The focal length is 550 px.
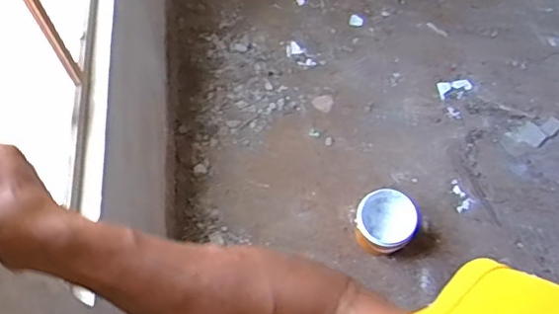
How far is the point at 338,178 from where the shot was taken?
169.7 centimetres

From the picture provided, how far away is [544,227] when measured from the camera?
1552 mm

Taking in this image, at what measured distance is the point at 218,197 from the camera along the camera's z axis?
66.26 inches

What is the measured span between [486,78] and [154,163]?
43.38 inches

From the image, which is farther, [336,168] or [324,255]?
[336,168]

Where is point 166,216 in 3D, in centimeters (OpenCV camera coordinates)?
(-31.8, 16.8, 154.4)

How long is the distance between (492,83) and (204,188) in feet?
3.27

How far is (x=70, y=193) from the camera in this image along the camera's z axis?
99.6cm

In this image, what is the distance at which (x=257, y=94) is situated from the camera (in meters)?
1.86

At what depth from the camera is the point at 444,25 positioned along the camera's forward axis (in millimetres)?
1959

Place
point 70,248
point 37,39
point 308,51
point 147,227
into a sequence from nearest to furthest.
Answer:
point 70,248 < point 37,39 < point 147,227 < point 308,51

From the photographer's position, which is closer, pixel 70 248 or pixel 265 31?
pixel 70 248

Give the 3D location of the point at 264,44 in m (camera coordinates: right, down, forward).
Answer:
(-0.055, -0.404, 1.978)

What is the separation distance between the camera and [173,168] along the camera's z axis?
171.9 cm

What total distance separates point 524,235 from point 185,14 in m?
1.39

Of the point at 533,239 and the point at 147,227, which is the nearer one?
the point at 147,227

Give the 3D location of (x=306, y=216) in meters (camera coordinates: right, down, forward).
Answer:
(0.081, 0.177, 1.629)

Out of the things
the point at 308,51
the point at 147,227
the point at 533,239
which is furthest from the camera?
the point at 308,51

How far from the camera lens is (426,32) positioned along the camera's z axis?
1960 millimetres

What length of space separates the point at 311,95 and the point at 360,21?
0.38 meters

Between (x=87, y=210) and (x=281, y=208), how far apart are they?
0.73 m

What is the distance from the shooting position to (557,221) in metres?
1.56

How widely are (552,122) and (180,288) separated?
162.7cm
